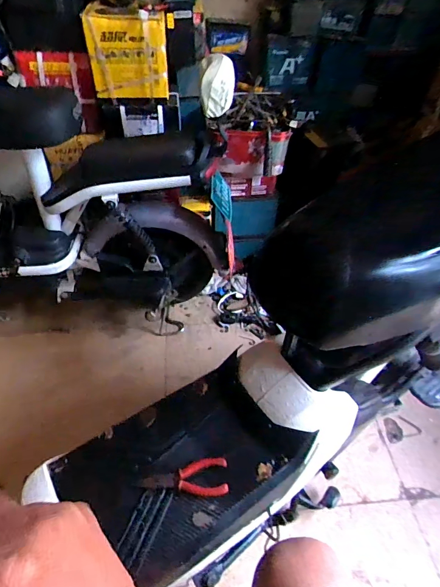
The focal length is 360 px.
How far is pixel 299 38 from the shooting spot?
1.273m

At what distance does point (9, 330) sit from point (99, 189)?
25.25 inches

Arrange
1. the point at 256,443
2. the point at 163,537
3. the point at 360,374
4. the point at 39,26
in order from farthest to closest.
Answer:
the point at 39,26 → the point at 360,374 → the point at 256,443 → the point at 163,537

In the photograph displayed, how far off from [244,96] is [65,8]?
539 millimetres

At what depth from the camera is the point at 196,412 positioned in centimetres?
67.7

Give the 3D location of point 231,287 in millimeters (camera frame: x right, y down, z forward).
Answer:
(43, -22, 1389)

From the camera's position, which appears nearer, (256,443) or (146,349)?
(256,443)

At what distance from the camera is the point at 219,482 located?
58.2 cm

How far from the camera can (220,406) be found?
26.61 inches

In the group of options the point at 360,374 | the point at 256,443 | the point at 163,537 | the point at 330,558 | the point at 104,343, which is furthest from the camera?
the point at 104,343

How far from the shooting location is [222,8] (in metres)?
1.271

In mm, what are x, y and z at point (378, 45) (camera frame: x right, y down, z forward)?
(539, -843, 1238)

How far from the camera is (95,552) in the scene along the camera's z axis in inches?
7.05

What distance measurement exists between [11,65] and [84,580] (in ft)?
3.852

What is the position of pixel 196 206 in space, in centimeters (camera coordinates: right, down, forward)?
(-8.2, -30.3, 127.3)

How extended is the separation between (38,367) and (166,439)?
2.326ft

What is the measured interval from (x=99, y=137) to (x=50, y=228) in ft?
0.992

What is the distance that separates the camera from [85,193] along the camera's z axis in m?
0.930

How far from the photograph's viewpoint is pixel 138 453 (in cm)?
61.7

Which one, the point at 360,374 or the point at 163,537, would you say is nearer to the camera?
the point at 163,537

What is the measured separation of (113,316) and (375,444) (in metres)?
0.902

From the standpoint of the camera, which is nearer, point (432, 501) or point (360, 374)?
point (360, 374)

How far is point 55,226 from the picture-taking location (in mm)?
1032
